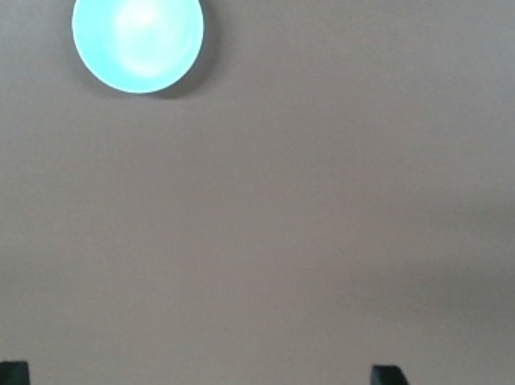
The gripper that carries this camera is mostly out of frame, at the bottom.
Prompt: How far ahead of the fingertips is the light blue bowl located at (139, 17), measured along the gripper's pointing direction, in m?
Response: Approx. 0.410 m.

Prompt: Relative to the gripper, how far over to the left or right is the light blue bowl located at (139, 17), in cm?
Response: Maybe 8.5 cm left.

